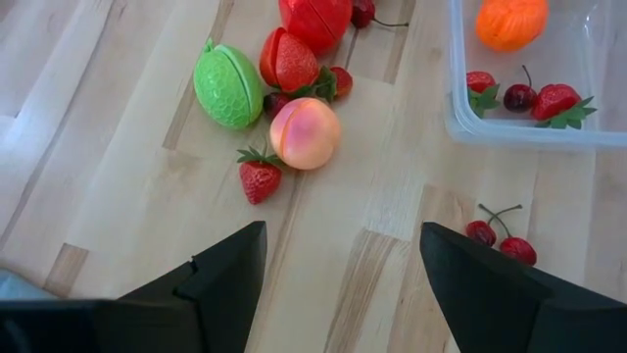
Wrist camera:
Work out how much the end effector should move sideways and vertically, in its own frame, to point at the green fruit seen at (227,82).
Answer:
left by 76 mm and up by 43 mm
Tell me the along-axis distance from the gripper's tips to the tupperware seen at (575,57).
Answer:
209 mm
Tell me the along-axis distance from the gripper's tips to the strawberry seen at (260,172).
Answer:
135 mm
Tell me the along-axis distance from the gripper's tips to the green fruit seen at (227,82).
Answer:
148 mm
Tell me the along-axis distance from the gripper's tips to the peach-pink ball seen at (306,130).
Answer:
129 mm
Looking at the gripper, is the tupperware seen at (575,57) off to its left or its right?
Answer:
right
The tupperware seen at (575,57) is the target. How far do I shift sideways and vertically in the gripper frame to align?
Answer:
right by 223 mm and up by 63 mm
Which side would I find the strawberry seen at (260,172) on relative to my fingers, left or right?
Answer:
left
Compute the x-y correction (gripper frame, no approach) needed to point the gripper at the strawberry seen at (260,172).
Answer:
left by 54 mm and down by 22 mm
